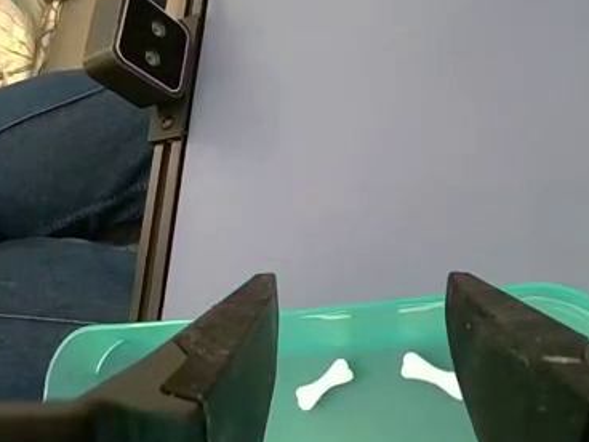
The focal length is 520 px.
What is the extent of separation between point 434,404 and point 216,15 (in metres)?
0.247

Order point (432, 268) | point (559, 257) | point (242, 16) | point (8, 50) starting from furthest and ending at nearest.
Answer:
point (8, 50), point (242, 16), point (432, 268), point (559, 257)

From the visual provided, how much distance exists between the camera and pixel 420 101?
0.749 ft

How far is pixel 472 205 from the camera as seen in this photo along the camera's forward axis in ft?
0.670

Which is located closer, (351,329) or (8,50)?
(351,329)

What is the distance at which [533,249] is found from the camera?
189 mm

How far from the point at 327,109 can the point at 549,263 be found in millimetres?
123

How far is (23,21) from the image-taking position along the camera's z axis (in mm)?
2069

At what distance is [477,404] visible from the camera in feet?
0.301

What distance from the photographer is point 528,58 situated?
209 mm

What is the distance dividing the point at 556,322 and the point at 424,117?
0.161m

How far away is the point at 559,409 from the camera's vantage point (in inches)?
2.61

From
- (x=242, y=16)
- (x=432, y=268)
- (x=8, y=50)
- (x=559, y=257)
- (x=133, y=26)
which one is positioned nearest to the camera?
(x=559, y=257)

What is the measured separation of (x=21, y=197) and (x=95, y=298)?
139mm

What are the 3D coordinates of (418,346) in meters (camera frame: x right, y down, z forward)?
(0.048, 0.048, 0.199)

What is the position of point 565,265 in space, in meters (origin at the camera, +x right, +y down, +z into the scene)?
(0.097, 0.016, 0.182)

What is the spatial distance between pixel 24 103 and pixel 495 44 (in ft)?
1.420

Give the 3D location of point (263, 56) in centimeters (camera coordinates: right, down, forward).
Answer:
(-1.7, -8.9, 28.4)

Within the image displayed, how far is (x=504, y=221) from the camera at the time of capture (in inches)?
7.75

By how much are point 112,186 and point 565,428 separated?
1.515ft

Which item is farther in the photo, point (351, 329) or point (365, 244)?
point (365, 244)

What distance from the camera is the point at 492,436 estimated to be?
0.088m
